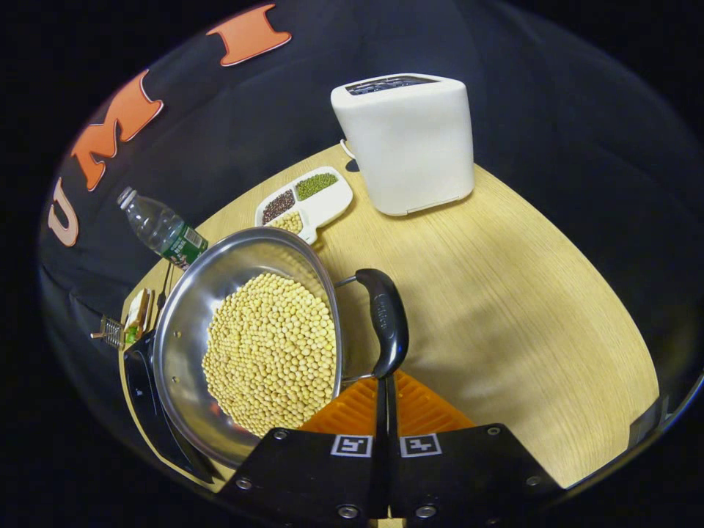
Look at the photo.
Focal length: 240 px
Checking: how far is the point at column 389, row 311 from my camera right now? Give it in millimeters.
121
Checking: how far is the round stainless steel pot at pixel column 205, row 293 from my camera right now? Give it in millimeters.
305
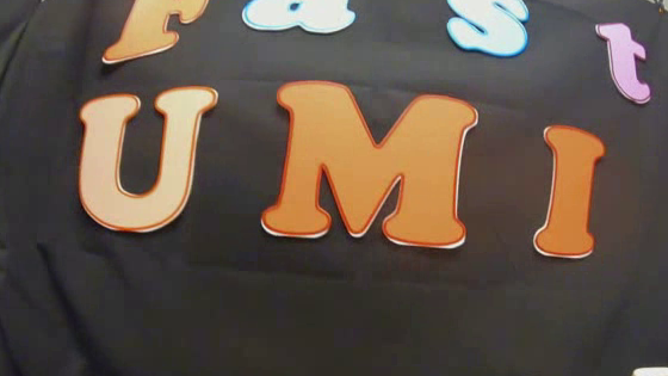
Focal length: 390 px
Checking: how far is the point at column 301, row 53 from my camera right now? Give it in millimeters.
653
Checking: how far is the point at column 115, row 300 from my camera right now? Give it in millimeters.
609
